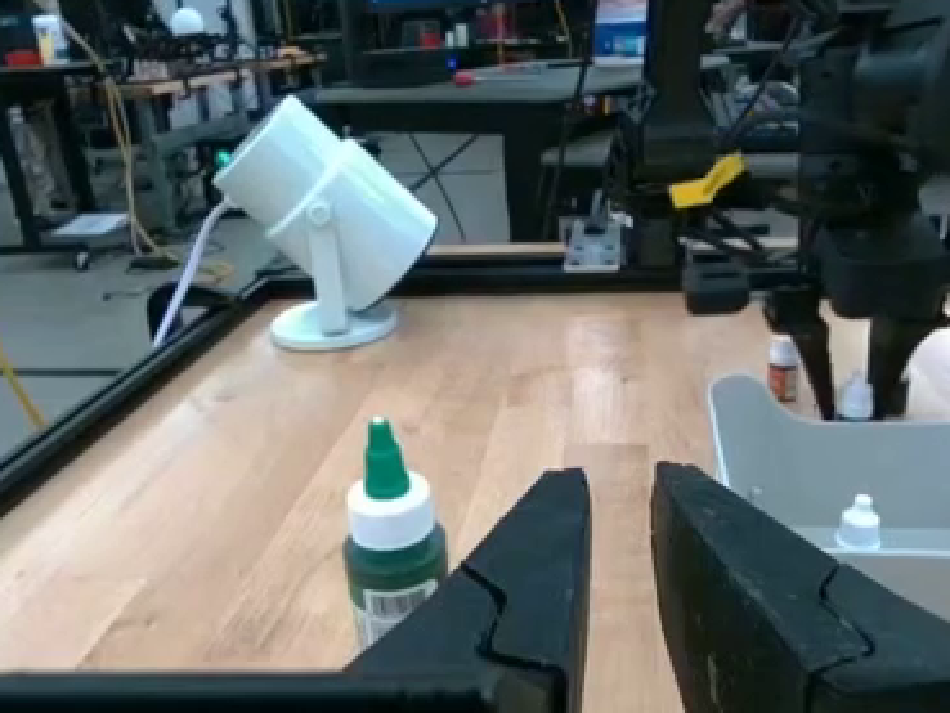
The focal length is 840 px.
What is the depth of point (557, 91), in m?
0.938
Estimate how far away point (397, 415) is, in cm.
49.3
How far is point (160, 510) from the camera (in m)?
0.408
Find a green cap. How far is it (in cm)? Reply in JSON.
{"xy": [387, 472], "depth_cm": 26.0}
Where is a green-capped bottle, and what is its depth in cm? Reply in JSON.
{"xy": [400, 541], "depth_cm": 26.1}
